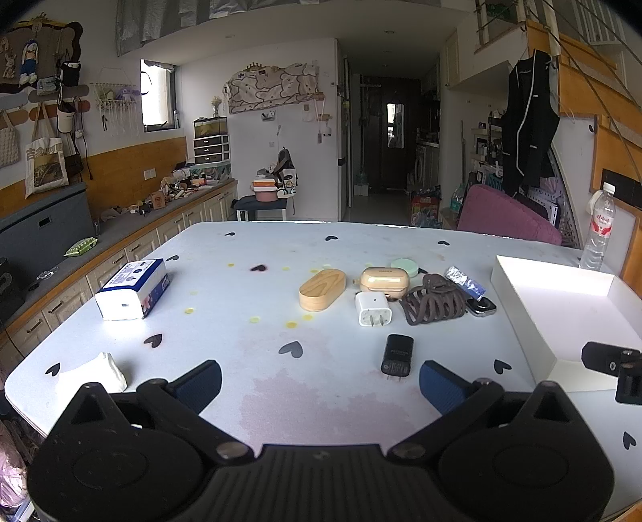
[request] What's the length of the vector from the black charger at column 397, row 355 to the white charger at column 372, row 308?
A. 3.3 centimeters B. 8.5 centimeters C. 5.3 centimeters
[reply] B
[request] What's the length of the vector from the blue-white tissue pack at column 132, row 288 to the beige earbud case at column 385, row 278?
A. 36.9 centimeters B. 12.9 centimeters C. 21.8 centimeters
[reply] A
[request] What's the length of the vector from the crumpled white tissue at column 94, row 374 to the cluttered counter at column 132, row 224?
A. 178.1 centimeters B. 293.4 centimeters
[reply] A
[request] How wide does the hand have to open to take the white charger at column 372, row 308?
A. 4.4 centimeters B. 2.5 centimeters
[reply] A
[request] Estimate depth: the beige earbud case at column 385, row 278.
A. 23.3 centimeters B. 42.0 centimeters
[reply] B
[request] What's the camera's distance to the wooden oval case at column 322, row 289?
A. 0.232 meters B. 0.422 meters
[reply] B
